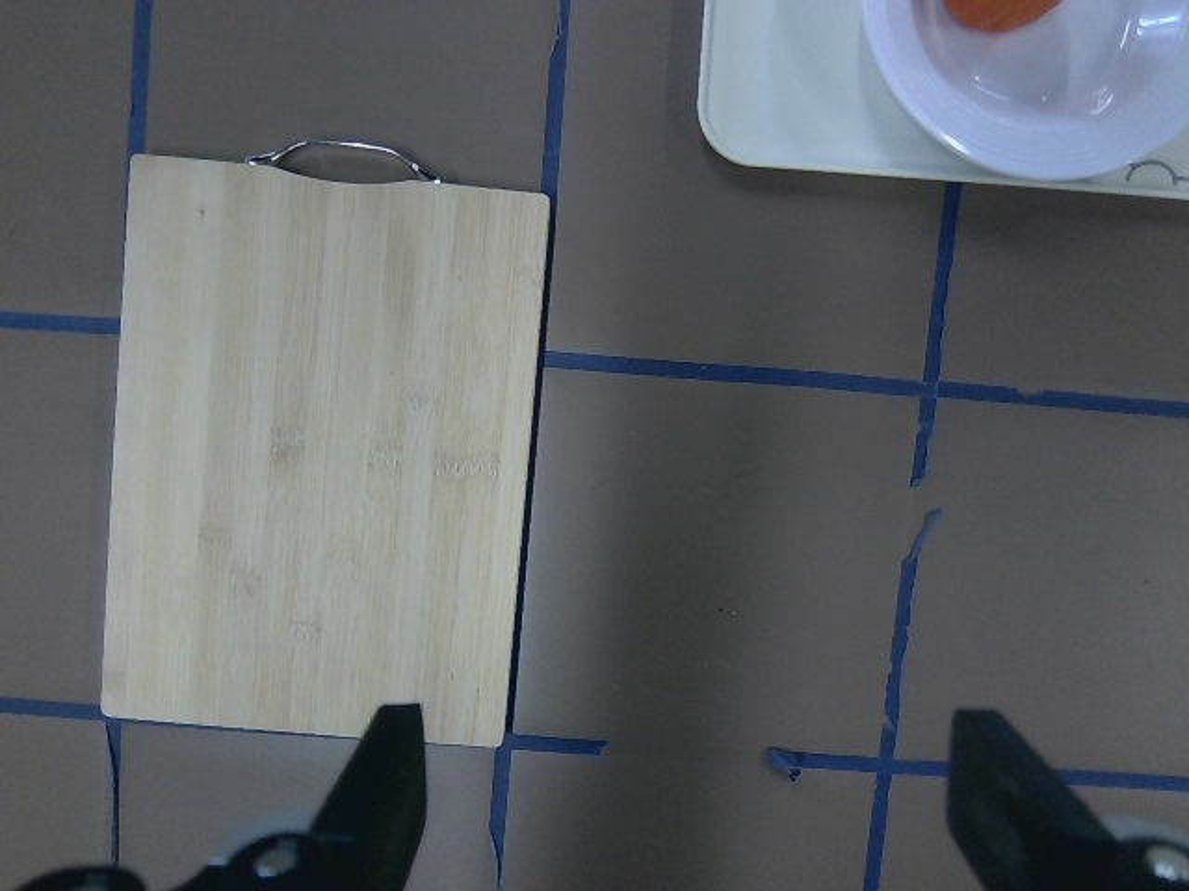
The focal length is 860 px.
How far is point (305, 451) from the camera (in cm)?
50.7
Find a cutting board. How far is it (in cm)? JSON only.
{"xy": [327, 338], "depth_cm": 50.3}
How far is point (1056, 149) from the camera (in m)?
0.501
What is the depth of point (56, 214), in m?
0.505
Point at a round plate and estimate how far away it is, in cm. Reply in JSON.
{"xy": [1063, 97], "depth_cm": 51.0}
